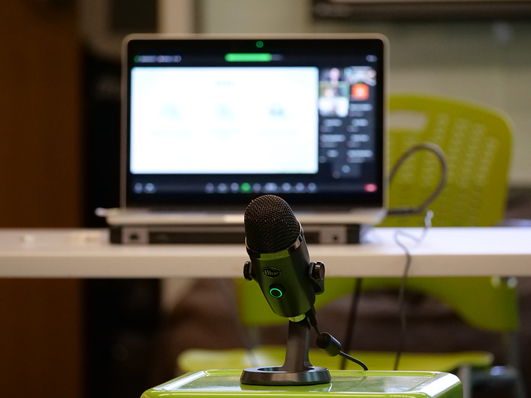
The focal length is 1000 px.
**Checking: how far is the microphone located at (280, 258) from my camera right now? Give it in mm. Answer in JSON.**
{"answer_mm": 962}

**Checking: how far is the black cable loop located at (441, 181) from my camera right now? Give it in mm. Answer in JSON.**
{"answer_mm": 1455}

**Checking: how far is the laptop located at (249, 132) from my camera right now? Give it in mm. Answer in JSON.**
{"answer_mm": 1477}

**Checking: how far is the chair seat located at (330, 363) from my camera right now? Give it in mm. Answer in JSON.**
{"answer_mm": 1534}

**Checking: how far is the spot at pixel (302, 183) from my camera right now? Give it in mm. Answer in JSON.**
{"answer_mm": 1464}

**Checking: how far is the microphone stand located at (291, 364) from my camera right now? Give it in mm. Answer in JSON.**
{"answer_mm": 996}

